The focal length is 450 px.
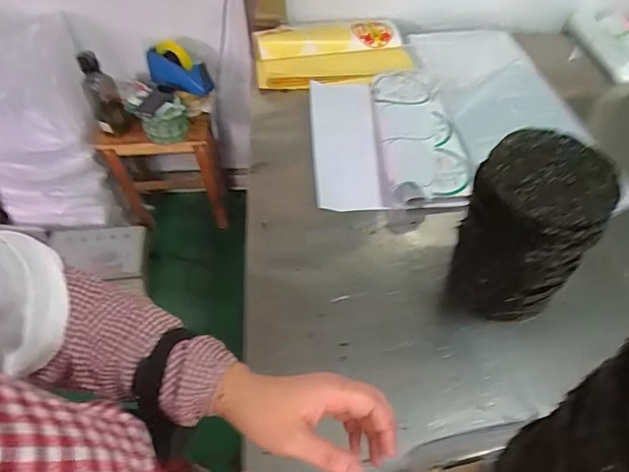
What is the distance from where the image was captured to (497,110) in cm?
134.5

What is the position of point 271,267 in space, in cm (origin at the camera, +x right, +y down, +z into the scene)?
(-8.0, 6.4, 89.2)

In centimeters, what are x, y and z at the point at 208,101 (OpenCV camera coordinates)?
(-34.3, -43.9, 160.2)

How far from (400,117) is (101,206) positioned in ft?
3.684

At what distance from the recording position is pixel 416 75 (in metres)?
1.309

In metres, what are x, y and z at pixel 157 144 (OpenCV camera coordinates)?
(-0.498, -0.287, 1.556)

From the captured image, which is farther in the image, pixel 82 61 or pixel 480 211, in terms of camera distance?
pixel 82 61

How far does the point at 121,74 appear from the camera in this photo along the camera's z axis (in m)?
1.601

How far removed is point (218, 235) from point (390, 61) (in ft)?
3.121

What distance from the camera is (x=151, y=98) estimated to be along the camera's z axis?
5.145 feet

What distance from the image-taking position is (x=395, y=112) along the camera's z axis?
1.211 metres

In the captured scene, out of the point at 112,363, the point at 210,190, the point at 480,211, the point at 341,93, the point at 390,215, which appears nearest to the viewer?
the point at 112,363

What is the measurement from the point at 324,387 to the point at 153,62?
1.489 meters

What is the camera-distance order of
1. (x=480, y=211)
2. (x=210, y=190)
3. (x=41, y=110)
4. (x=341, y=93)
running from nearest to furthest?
(x=480, y=211)
(x=341, y=93)
(x=41, y=110)
(x=210, y=190)

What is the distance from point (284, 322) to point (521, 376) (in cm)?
44.4

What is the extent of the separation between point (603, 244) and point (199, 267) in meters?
1.396

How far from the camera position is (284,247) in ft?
3.165

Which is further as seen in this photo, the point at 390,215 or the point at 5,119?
the point at 5,119

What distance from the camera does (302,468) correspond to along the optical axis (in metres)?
0.656

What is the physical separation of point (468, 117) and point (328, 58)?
0.466 metres

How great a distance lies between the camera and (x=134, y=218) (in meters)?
1.749

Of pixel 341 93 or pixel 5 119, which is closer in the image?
pixel 341 93

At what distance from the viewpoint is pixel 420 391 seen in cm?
72.7
